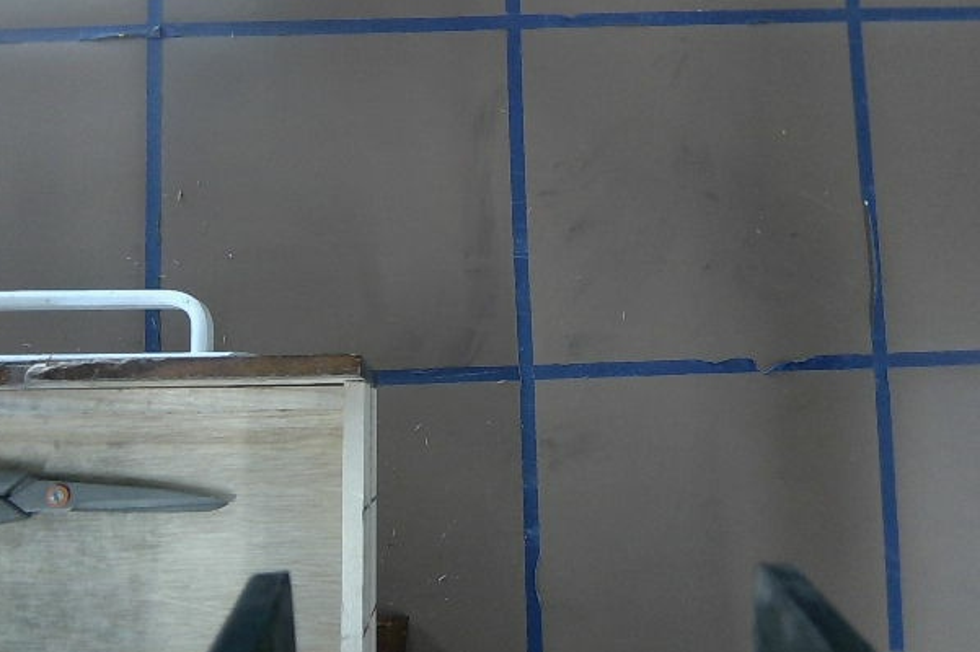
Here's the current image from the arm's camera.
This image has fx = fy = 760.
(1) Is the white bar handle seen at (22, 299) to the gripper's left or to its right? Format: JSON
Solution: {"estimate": "left"}
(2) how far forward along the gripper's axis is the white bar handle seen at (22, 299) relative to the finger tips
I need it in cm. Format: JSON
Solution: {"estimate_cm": 19}
